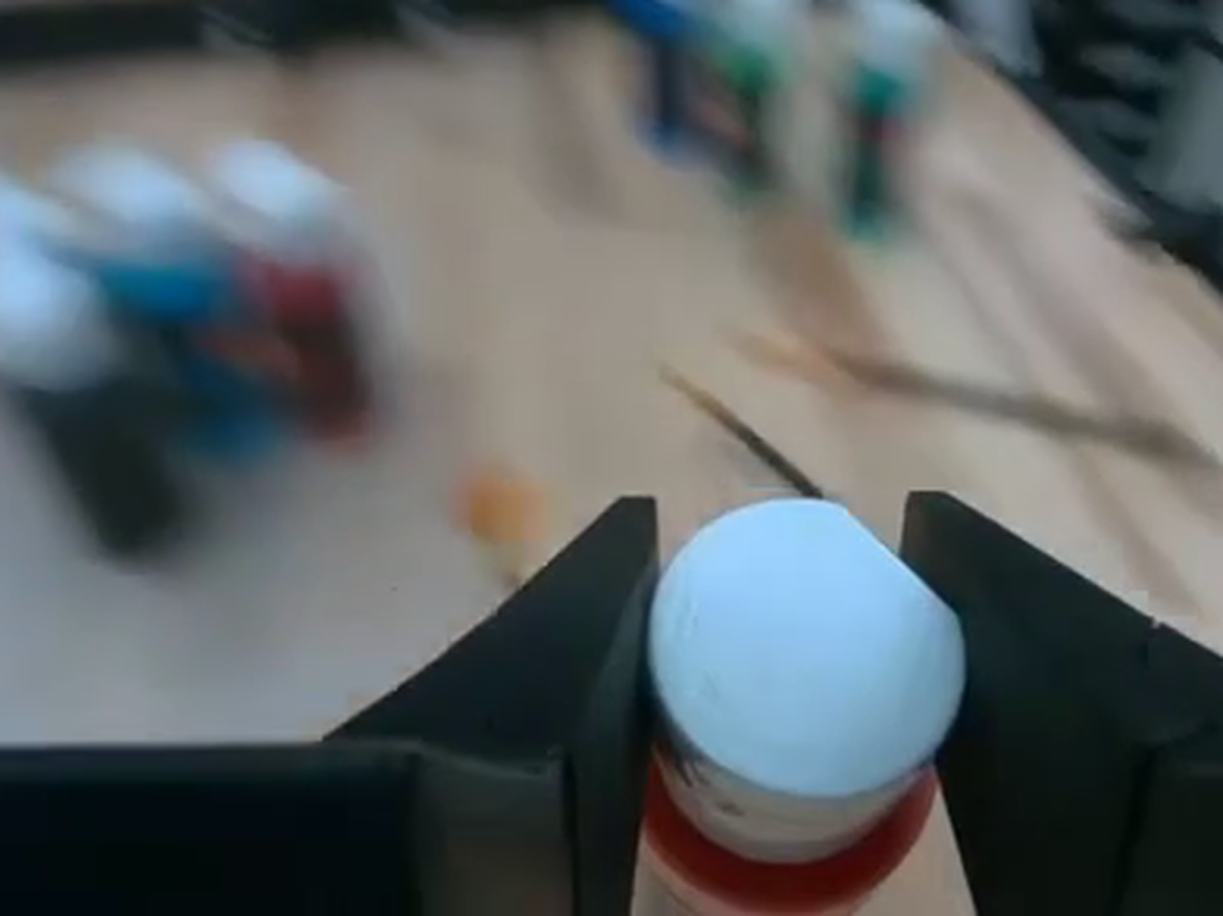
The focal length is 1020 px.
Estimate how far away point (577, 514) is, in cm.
33.3
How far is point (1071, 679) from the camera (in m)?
0.07
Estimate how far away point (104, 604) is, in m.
0.30
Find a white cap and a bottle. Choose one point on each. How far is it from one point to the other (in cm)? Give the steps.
White cap: at (805, 639), depth ≈ 8.6 cm
Bottle: at (298, 257), depth ≈ 30.5 cm
Gap across the image ≈ 14.2 cm
Depth gap = 30.5 - 8.6 = 21.9 cm
Total distance = sqrt(gap across the image^2 + depth gap^2) = sqrt(14.2^2 + 21.9^2) = 26.1 cm
